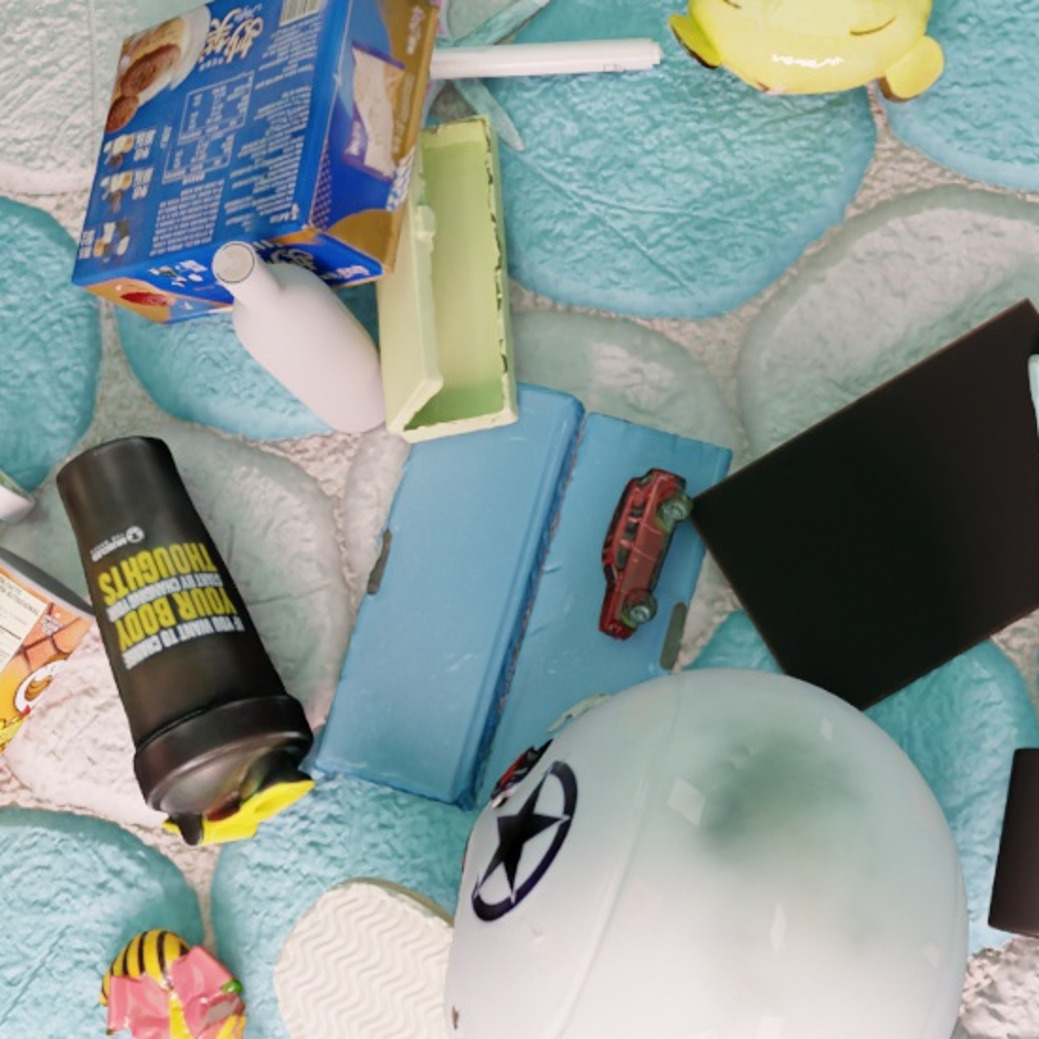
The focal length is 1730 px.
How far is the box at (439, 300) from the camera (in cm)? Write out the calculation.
Edge pixels: (429, 129), (453, 434)
Physical span across the line of sight: about 16.6 cm
Apparent span = sqrt((453 - 429)^2 + (434 - 129)^2) = 306 px
Depth = focal length * physical span / apparent span = 1730 * 16.6 / 306 = 93.8 cm
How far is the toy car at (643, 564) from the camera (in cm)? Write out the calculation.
Edge pixels: (665, 470), (610, 636)
Physical span across the line of sight: about 9.0 cm
Apparent span = sqrt((665 - 610)^2 + (636 - 470)^2) = 175 px
Depth = focal length * physical span / apparent span = 1730 * 9.0 / 175 = 89.0 cm
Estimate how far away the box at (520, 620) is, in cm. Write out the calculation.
Edge pixels: (580, 401), (453, 804)
Physical span across the line of sight: about 22.5 cm
Apparent span = sqrt((580 - 453)^2 + (804 - 401)^2) = 423 px
Depth = focal length * physical span / apparent span = 1730 * 22.5 / 423 = 92.0 cm
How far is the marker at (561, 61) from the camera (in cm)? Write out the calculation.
Edge pixels: (430, 64), (662, 54)
Physical span across the line of sight: about 13.2 cm
Apparent span = sqrt((662 - 430)^2 + (64 - 54)^2) = 232 px
Depth = focal length * physical span / apparent span = 1730 * 13.2 / 232 = 98.4 cm
